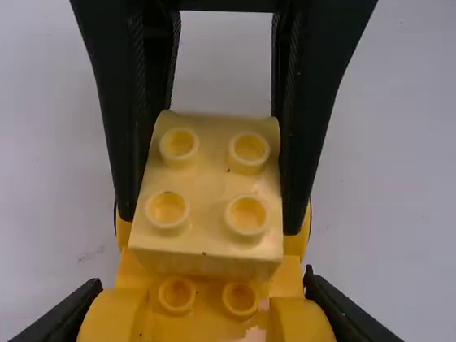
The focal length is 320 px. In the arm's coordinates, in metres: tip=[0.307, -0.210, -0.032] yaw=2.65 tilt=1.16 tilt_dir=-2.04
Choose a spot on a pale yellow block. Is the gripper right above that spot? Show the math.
Pale yellow block: pixel (213, 181)
Going straight down, the gripper lands at: (204, 294)
Offset right in the picture: about 0.004 m
Offset up in the picture: about 0.014 m
Picture right, in the arm's axes = (cos(yaw), sin(yaw)) = (cos(2.65), sin(2.65)) = (-0.882, 0.472)
Picture up, in the arm's axes = (-sin(yaw), cos(yaw)) = (-0.472, -0.882)
Move = offset right * picture right + offset up * picture up = 0.004 * (-0.882, 0.472) + 0.014 * (-0.472, -0.882) = (-0.010, -0.010) m
Goal = tip + move = (0.307, -0.210) + (-0.010, -0.010) = (0.297, -0.220) m
Distance to move = sqrt((-0.010)^2 + (-0.010)^2) = 0.014 m
Lined up (within 0.02 m)? 0.014 < 0.02, so yes
